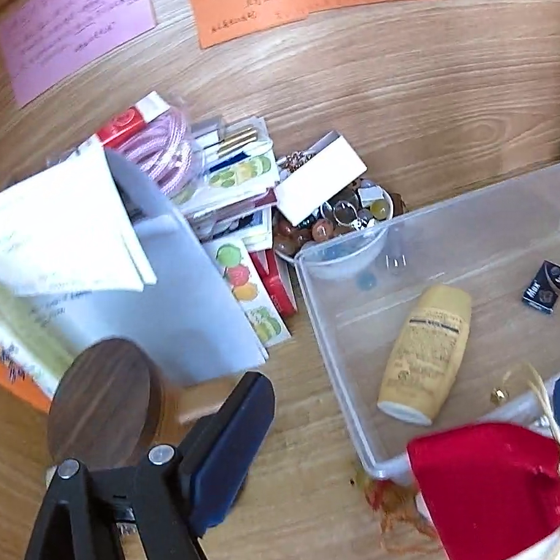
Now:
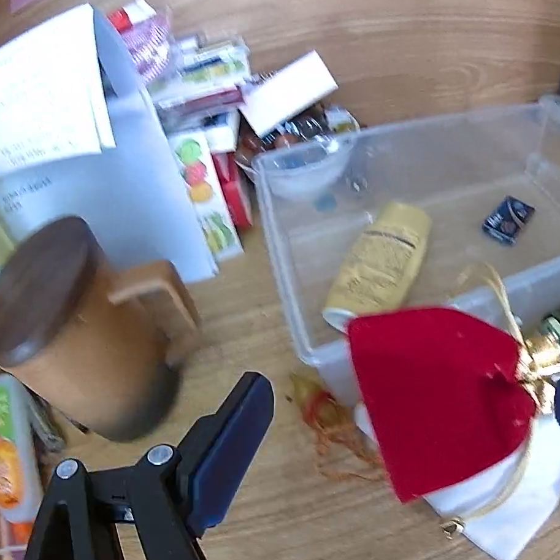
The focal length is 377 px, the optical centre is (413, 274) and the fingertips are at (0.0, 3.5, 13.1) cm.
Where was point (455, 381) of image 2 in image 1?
[504, 481]
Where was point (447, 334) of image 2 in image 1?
[496, 445]
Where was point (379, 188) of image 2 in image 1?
[418, 263]
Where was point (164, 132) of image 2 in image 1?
[200, 242]
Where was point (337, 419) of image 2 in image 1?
[399, 503]
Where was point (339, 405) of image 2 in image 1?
[399, 487]
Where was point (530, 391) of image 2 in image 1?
out of view
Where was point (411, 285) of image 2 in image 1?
[458, 370]
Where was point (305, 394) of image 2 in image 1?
[367, 481]
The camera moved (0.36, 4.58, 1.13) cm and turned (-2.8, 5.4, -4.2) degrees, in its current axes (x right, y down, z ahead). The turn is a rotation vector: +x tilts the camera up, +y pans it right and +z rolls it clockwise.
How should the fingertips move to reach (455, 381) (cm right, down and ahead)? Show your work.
Same point in image 1: (504, 481)
Lens distortion: too large to triangulate
Depth: about 14.1 cm
Right of the camera = (x - centre x) * depth / focal length = (455 - 413) * 14.1 / 377 = 1.6 cm
Down from the camera = (y - centre y) * depth / focal length = (381 - 274) * 14.1 / 377 = 4.0 cm
Offset = (right, down, depth) - fingertips = (1.6, 4.0, 14.1) - (0.0, 3.5, 13.1) = (1.6, 0.5, 1.0) cm
Between the fingers? maybe
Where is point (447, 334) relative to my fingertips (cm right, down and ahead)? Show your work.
Same point in image 1: (496, 445)
Lens distortion: too large to triangulate
Depth: about 14.2 cm
Right of the camera = (x - centre x) * depth / focal length = (447 - 413) * 14.2 / 377 = 1.3 cm
Down from the camera = (y - centre y) * depth / focal length = (334 - 274) * 14.2 / 377 = 2.3 cm
Offset = (right, down, depth) - fingertips = (1.3, 2.3, 14.2) - (0.0, 3.5, 13.1) = (1.3, -1.2, 1.1) cm
Between the fingers? maybe
